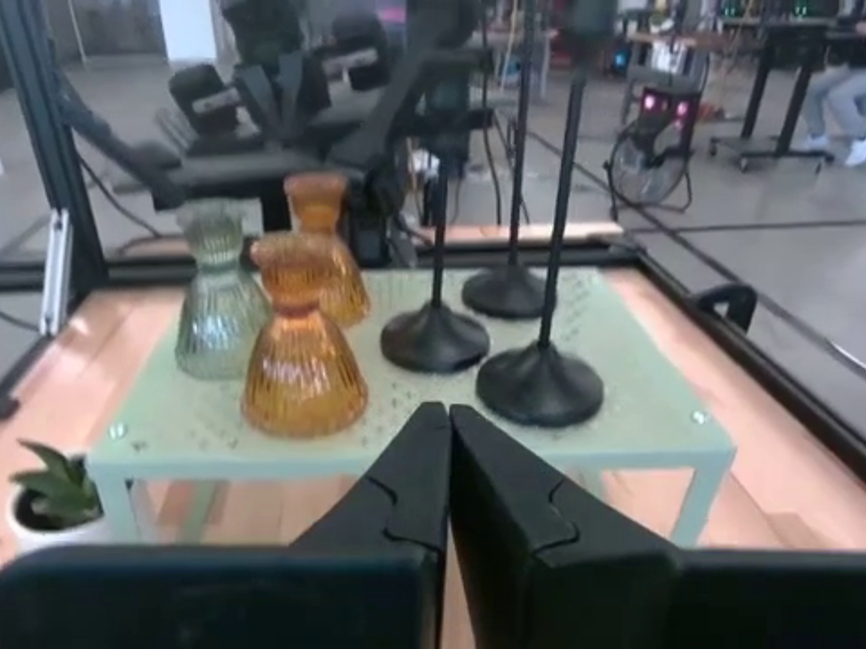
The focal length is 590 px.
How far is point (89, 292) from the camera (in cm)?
74.3
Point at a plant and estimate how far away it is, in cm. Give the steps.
Pixel: (60, 485)
Edges: (46, 516), (68, 458)
Size in the image = √((68 − 46)² + (516 − 458)²) = 62 px
Actual size ≈ 3.5 cm
Depth = focal length × actual size / size in the image = 590 × 3.5 / 62 = 33.3 cm
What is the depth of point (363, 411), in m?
0.31
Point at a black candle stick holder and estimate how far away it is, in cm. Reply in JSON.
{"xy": [538, 386], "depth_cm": 30.3}
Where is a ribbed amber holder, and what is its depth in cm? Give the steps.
Pixel: (305, 390)
Edges: (304, 237), (304, 437)
Size in the image = 437 − 237 = 200 px
Actual size ≈ 9.8 cm
Depth = focal length × actual size / size in the image = 590 × 9.8 / 200 = 28.9 cm
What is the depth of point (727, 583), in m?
0.04
